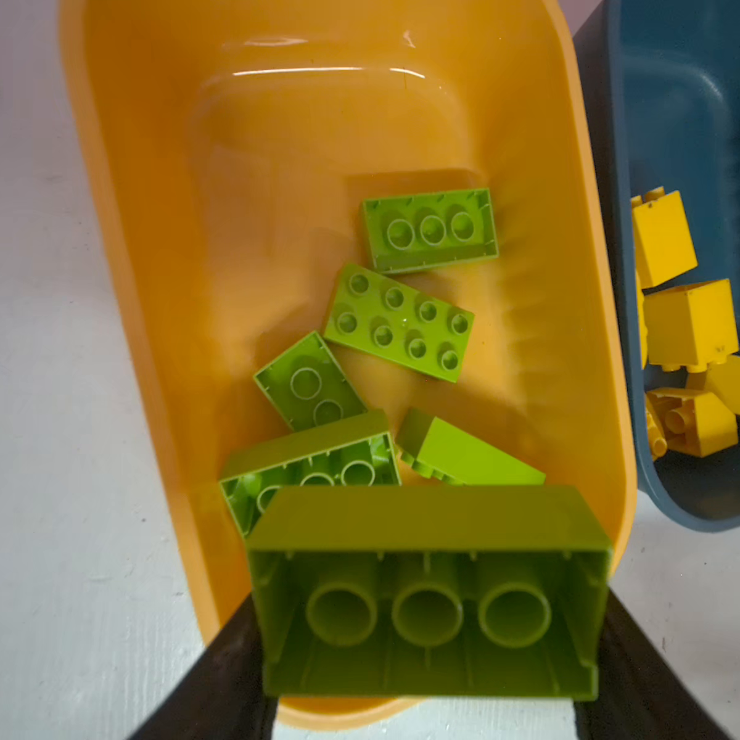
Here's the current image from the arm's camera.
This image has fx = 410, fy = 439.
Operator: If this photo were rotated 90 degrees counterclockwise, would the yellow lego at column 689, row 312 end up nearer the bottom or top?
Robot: top
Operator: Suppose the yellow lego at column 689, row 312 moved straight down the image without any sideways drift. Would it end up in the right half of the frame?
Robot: yes
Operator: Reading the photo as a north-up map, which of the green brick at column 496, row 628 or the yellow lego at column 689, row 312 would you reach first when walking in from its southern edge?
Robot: the green brick
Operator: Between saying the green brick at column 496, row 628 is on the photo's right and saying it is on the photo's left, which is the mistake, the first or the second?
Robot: the second
